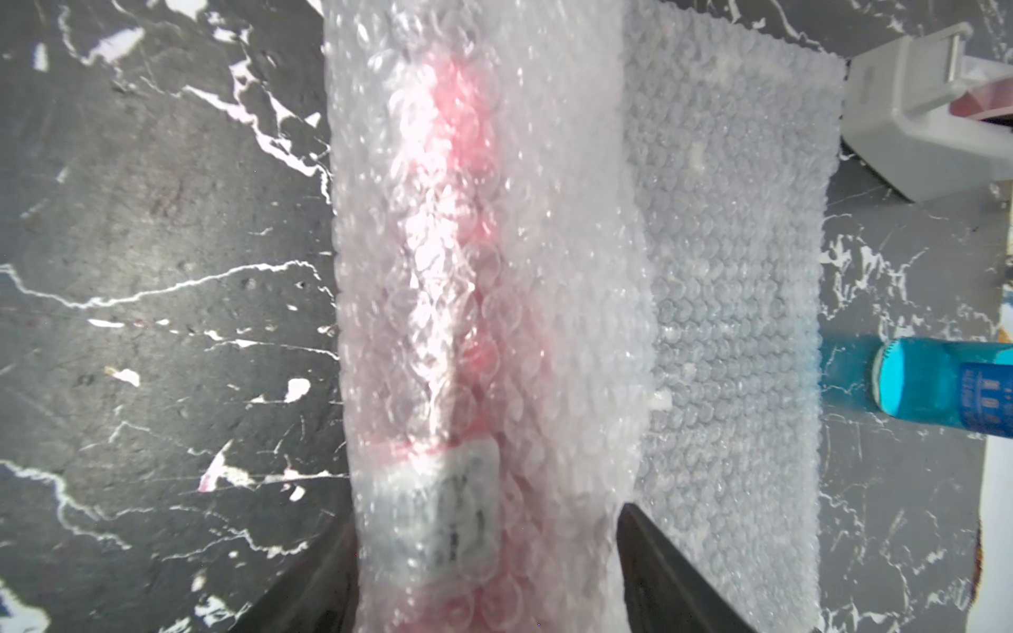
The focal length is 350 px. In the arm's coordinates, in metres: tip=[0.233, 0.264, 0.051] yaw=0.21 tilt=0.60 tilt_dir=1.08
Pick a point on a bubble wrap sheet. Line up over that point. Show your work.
Bubble wrap sheet: pixel (733, 99)
Where the gripper would land: (449, 462)
Offset right in the picture ≈ 0.146 m
Offset up in the picture ≈ 0.155 m
Picture right, in the arm's axes = (cos(yaw), sin(yaw)) = (cos(0.21), sin(0.21)) = (0.978, 0.208)
Picture up, in the arm's axes = (-sin(yaw), cos(yaw)) = (-0.208, 0.978)
Move = offset right × picture right + offset up × picture up = 0.146 × (0.978, 0.208) + 0.155 × (-0.208, 0.978) = (0.111, 0.182) m
Goal = tip + move = (0.233, 0.264) + (0.111, 0.182) = (0.344, 0.446) m
Length of the move = √(0.111² + 0.182²) = 0.213 m
Lined up to begin with (within 0.02 m)? 0.213 ≥ 0.02, so no
